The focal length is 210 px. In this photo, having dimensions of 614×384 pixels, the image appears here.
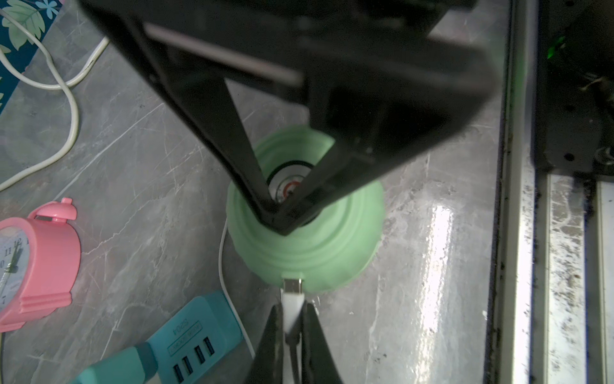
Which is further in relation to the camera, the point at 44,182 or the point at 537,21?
the point at 44,182

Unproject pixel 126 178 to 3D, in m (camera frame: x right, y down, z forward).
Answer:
(-0.210, -0.017, 0.265)

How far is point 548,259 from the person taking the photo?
0.515ft

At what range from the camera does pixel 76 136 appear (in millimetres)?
305

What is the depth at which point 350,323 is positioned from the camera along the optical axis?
17.5 centimetres

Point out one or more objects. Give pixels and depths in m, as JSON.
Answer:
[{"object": "white plug", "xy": [292, 309], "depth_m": 0.087}]

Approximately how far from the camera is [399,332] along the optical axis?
16.6 centimetres

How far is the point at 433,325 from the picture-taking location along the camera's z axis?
6.42 inches

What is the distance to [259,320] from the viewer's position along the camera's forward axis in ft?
0.628

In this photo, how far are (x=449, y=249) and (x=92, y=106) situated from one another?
477 millimetres

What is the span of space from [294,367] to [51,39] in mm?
640

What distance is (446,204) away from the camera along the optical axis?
18.3 centimetres

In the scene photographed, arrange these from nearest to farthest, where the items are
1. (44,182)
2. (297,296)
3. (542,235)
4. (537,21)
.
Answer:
1. (297,296)
2. (542,235)
3. (537,21)
4. (44,182)

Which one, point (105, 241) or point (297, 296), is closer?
point (297, 296)

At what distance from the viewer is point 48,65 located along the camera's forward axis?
359 millimetres

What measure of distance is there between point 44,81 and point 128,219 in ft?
1.076

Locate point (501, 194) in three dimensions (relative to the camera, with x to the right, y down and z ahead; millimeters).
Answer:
(169, 1, 176)

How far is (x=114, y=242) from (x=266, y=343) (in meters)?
0.265
